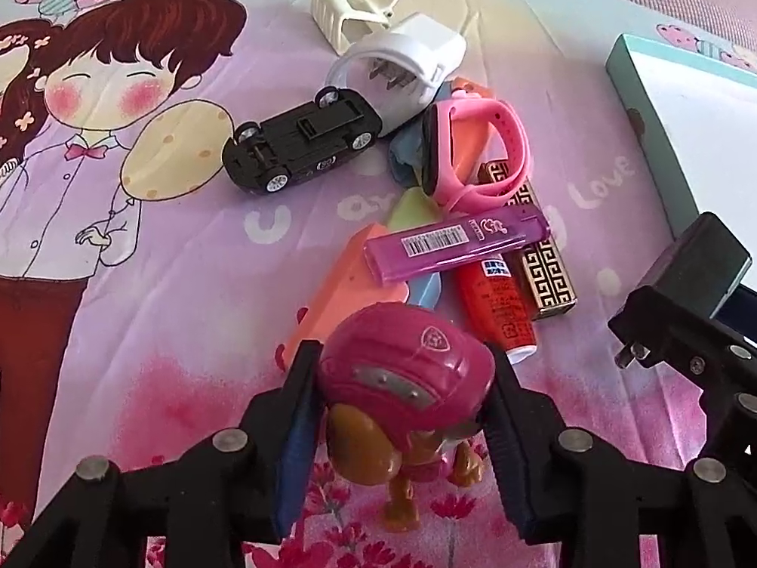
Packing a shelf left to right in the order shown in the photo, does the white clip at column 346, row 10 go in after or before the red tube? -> Before
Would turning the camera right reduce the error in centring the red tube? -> Yes
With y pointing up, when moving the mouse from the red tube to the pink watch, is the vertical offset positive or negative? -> Positive
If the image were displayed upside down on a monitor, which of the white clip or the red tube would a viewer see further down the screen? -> The white clip
